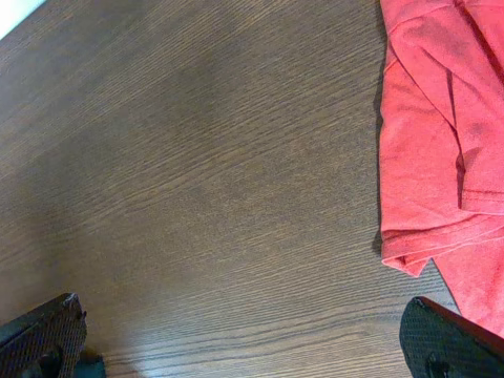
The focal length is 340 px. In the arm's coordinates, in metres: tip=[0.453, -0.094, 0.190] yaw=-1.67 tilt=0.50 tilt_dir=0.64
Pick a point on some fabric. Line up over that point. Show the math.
Fabric: at (480, 151)
Going straight down, the gripper lands at: (327, 217)
Offset right in the picture: about 0.101 m
Offset up in the picture: about 0.052 m
Picture right, in the arm's axes = (cos(yaw), sin(yaw)) = (cos(-1.67), sin(-1.67)) = (-0.099, -0.995)
Picture up, in the arm's axes = (-sin(yaw), cos(yaw)) = (0.995, -0.099)
Move = offset right * picture right + offset up * picture up = 0.101 * (-0.099, -0.995) + 0.052 * (0.995, -0.099) = (0.042, -0.106) m
Goal = tip + move = (0.453, -0.094) + (0.042, -0.106) = (0.495, -0.200) m
Length of the move = sqrt(0.042^2 + (-0.106)^2) = 0.114 m
Lined up to begin with (within 0.02 m)? 0.114 >= 0.02, so no
